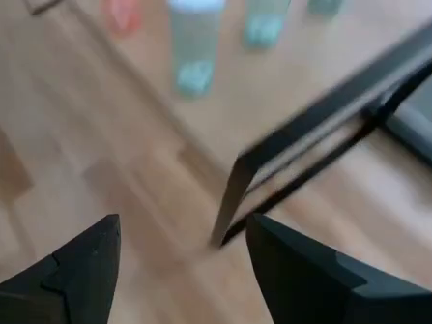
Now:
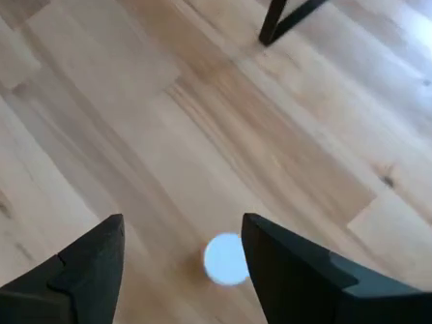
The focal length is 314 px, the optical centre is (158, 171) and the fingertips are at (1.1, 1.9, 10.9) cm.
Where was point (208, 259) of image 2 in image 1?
out of view
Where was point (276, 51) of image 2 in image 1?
[225, 256]
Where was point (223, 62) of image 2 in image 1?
[178, 263]
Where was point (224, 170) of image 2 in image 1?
out of view
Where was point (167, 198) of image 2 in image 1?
out of view
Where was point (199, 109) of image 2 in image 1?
[151, 311]
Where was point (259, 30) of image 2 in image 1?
[210, 233]
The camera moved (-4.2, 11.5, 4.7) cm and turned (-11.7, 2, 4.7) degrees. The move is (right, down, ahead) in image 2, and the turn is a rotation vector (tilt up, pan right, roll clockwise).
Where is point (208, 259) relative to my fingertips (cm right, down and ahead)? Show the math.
Match in image 1: out of view, so can't triangulate
Depth by eye: about 16.4 cm
Right of the camera = (x - centre x) * depth / focal length = (208 - 158) * 16.4 / 314 = 2.6 cm
Down from the camera = (y - centre y) * depth / focal length = (259 - 171) * 16.4 / 314 = 4.6 cm
Offset = (right, down, depth) - fingertips = (2.6, 4.6, 16.4) - (1.1, 1.9, 10.9) = (1.5, 2.7, 5.5) cm
Would closing now pinch that exact spot? no
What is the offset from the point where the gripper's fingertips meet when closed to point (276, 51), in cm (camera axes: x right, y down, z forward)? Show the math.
Match in image 1: (225, 256)
Lens distortion: small
With the camera's turn undone = (225, 256) rotated by (11.7, -2, -4.7) degrees = (216, 185)
Disparity in y = 185 - 51 = 134 px
Pixels from centre = 185 - 171 = 14 px
Depth = (focal length * move down - pixels from centre * move ahead) / disparity = (314 * 11.5 - 14 * 4.7) / 134 = (3611 - 65.8) / 134 = 3545.2 / 134 = 26.5 cm
Right of the camera = (x - centre x) * depth / focal length = (276 - 158) * 26.5 / 314 = 10.0 cm
Down from the camera = (y - centre y) * depth / focal length = (51 - 171) * 26.5 / 314 = -10.1 cm
Offset = (right, down, depth) - fingertips = (10.0, -10.1, 26.5) - (1.1, 1.9, 10.9) = (8.9, -12.0, 15.6) cm
Would closing now pinch that exact spot? no
